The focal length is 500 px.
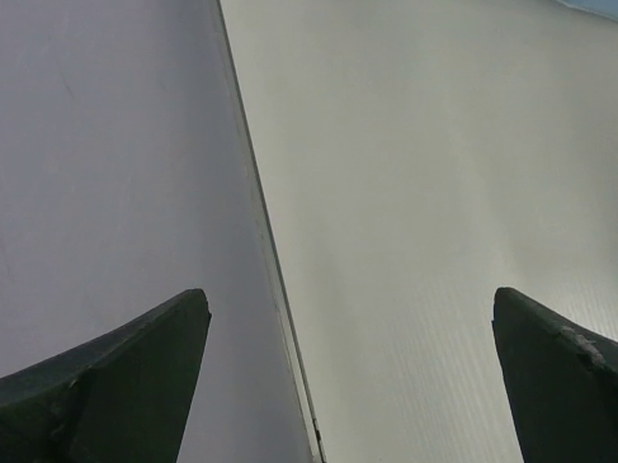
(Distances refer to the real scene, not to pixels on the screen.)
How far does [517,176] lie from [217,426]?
32.1cm

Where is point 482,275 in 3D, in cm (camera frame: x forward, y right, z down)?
(35.2, 12.7, 3.2)

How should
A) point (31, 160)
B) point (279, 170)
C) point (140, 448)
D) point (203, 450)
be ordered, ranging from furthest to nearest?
1. point (279, 170)
2. point (203, 450)
3. point (31, 160)
4. point (140, 448)

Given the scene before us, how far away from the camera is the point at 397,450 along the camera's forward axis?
0.39 m

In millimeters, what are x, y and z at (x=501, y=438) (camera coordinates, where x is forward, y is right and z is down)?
(343, 139, 149)

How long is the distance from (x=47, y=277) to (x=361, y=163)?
250 millimetres

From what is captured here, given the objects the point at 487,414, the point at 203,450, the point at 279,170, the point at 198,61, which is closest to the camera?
the point at 487,414

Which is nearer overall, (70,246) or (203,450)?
(70,246)

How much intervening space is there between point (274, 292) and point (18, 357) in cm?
22.9

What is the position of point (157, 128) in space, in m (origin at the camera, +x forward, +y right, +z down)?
(0.482, -0.142, -0.097)

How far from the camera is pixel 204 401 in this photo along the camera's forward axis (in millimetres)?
431

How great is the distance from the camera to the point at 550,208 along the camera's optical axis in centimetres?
32.4

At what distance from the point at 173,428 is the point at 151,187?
0.36 m

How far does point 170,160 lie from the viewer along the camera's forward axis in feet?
1.58

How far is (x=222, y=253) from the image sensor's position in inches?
19.45

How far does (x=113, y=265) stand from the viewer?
40.6 cm

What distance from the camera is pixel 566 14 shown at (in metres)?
0.32

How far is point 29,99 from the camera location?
395 mm

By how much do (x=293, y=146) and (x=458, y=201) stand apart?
0.548 feet

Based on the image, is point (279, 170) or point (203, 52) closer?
point (279, 170)

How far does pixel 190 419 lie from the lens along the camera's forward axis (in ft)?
1.37

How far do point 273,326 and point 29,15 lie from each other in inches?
13.51
